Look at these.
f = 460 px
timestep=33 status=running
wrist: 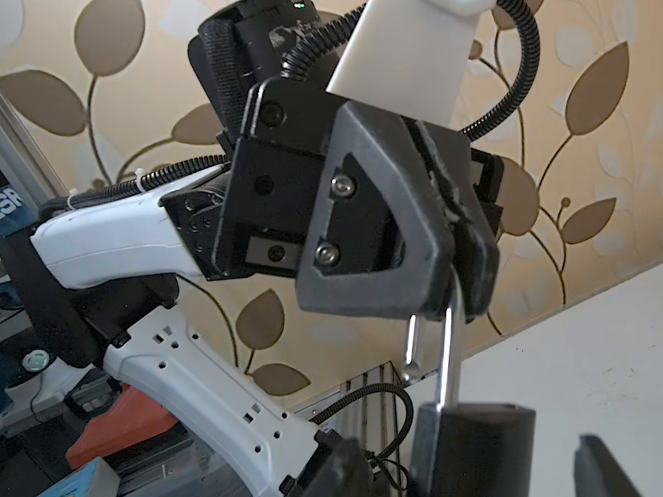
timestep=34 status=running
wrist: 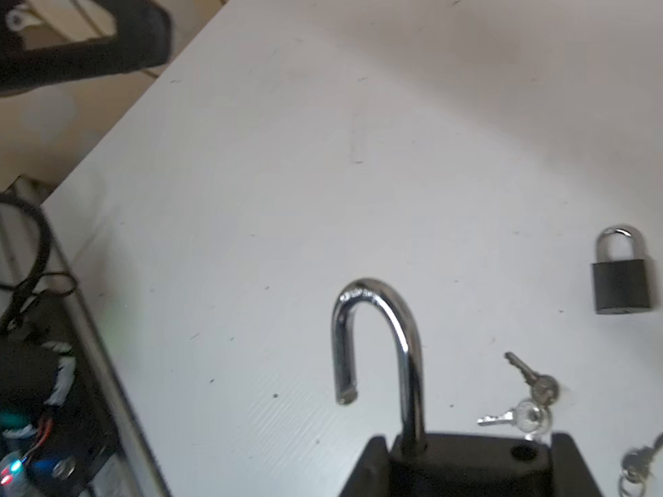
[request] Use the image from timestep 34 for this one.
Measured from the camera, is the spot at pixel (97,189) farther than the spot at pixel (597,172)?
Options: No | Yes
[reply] Yes
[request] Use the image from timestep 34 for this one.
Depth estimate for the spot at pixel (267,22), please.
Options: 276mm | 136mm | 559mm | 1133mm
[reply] 559mm
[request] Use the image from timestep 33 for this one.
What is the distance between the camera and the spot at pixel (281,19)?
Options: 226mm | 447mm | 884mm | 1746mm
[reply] 226mm
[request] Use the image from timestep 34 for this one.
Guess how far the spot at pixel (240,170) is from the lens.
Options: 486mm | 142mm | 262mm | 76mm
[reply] 486mm
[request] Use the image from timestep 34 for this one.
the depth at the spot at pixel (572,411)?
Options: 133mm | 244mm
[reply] 244mm
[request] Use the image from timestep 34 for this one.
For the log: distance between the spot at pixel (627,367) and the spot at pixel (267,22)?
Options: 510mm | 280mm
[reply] 510mm
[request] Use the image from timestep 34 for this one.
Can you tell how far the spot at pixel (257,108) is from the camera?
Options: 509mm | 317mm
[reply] 509mm
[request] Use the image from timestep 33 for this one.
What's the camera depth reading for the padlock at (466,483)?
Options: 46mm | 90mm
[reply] 90mm
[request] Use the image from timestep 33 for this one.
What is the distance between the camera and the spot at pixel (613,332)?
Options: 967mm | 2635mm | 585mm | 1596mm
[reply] 585mm
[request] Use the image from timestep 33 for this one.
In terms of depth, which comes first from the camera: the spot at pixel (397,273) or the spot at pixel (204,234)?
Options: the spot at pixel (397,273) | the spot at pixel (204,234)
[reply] the spot at pixel (397,273)
